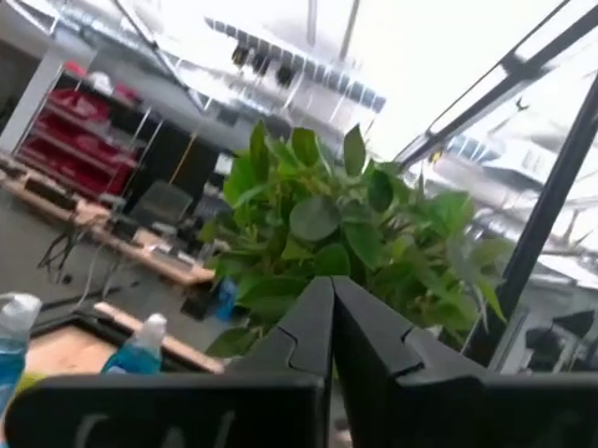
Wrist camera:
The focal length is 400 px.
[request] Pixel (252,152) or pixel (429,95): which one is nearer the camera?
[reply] Pixel (252,152).
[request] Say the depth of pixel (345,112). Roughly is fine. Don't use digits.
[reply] Four hundred fifty-six centimetres.
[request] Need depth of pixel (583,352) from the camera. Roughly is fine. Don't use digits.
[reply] Four hundred one centimetres.
